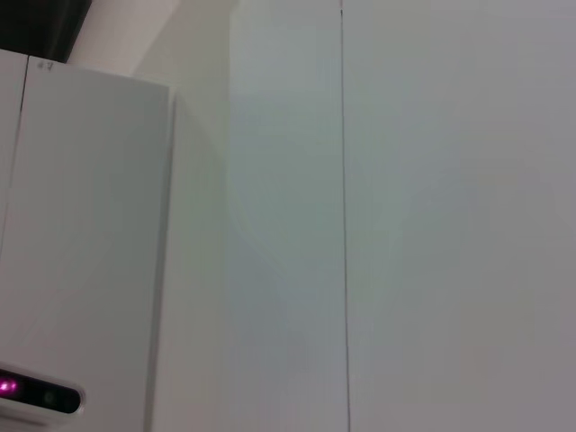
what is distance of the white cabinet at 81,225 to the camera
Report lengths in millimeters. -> ~1319 mm
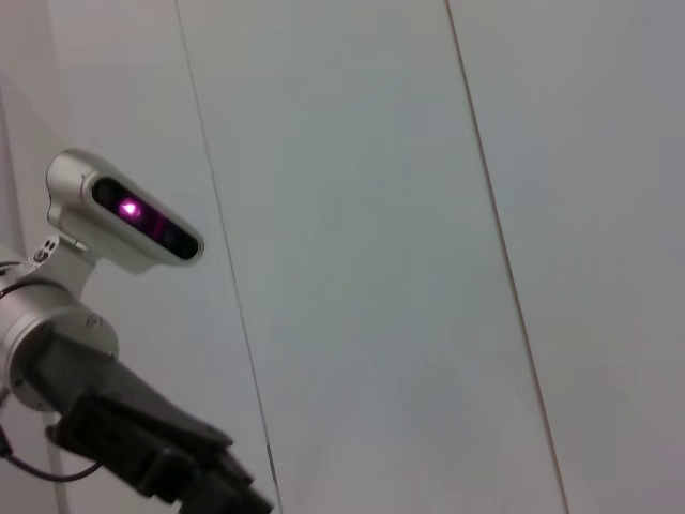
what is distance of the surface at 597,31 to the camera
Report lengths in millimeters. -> ~435 mm
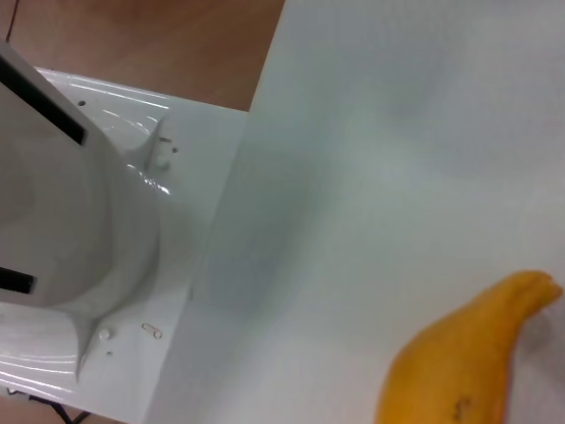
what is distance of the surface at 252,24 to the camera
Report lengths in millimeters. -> ~870 mm
